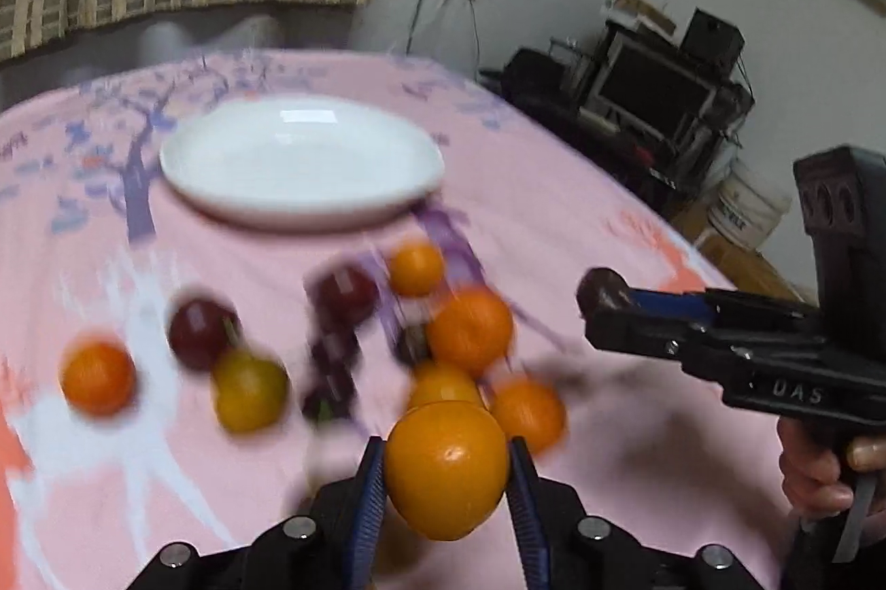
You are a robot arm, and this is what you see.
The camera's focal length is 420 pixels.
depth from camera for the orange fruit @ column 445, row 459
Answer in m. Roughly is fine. 0.10m
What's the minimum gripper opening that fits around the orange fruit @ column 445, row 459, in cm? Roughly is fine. 3cm
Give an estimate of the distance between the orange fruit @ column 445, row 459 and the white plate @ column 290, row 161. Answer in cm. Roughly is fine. 35cm
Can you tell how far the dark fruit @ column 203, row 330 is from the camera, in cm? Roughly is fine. 18cm
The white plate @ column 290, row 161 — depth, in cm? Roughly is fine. 34cm
